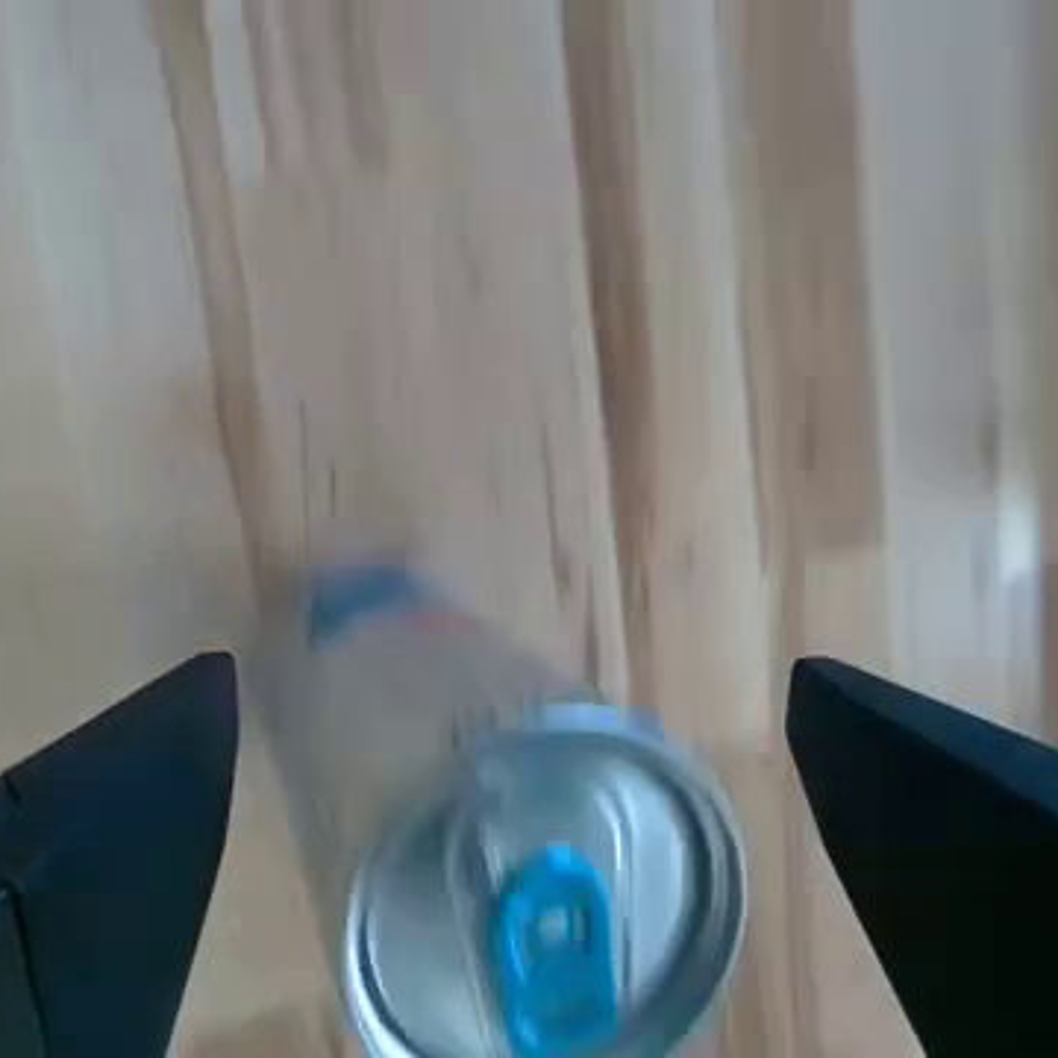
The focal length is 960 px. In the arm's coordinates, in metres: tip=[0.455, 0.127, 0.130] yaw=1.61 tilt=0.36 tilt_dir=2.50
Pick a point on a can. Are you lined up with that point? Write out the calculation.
Can: at (509, 824)
Spot straight below the gripper: (363, 566)
Error right in the picture: about -0.001 m
Error up in the picture: about -0.017 m
Picture right, in the arm's axes = (cos(yaw), sin(yaw)) = (cos(1.61), sin(1.61)) = (-0.039, 0.999)
Picture up, in the arm's axes = (-sin(yaw), cos(yaw)) = (-0.999, -0.039)
Move = error right * picture right + error up * picture up = -0.001 * (-0.039, 0.999) + (-0.017) * (-0.999, -0.039) = (0.017, 0.000) m
New position = tip + move = (0.455, 0.127) + (0.017, 0.000) = (0.472, 0.127) m
Distance to move = sqrt(0.017^2 + 0.000^2) = 0.017 m
Lined up (within 0.02 m)? 0.017 < 0.02, so yes
